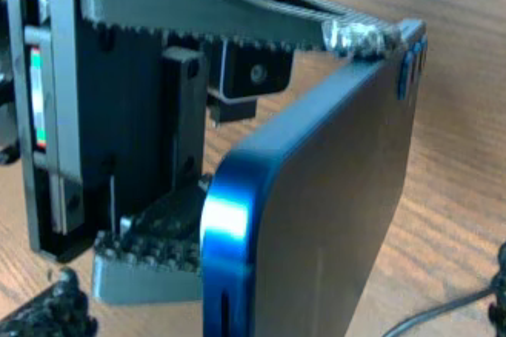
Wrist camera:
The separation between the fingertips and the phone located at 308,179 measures 3.4 cm.
